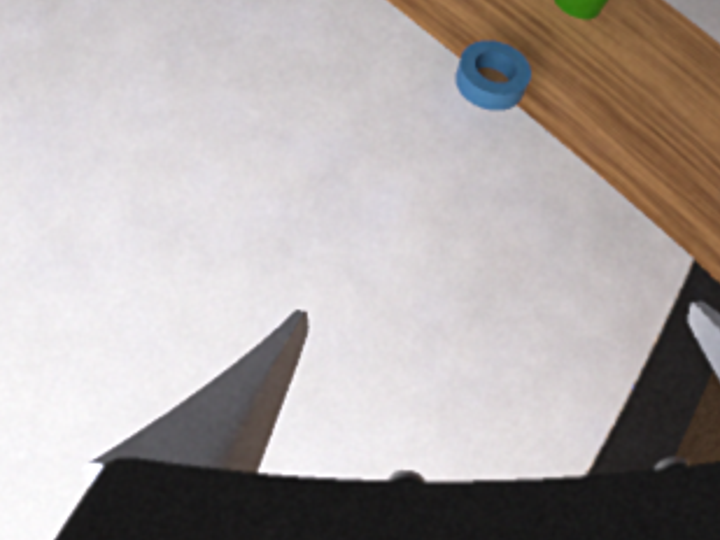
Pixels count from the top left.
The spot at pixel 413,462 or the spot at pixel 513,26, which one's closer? The spot at pixel 413,462
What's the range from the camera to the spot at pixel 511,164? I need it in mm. 421 mm
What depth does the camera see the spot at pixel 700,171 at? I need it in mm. 429 mm
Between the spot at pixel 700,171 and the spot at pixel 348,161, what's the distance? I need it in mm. 273 mm
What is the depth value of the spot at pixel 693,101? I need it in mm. 459 mm
